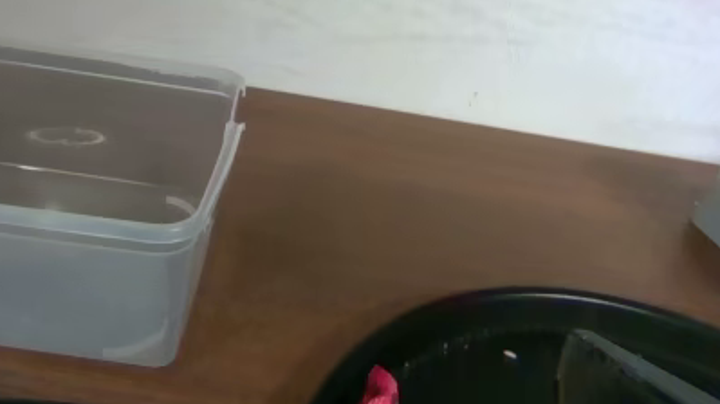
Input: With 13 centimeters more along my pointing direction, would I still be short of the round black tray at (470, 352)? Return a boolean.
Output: true
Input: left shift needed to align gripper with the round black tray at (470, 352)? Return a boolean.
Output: false
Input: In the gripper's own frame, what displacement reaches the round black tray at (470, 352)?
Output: 10.8 centimeters right, 17.2 centimeters down and 17.7 centimeters forward
